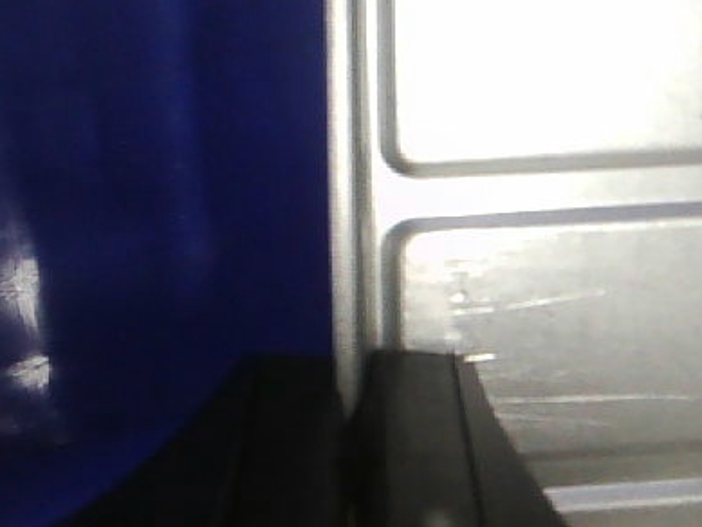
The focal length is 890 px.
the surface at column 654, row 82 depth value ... 11.9cm.
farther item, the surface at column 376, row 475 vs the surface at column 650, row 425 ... The surface at column 650, row 425.
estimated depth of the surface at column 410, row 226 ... 12.1cm.
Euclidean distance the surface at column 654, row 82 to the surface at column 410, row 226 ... 3.7cm.
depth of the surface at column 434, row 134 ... 11.8cm.
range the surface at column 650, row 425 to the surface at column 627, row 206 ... 3.4cm.
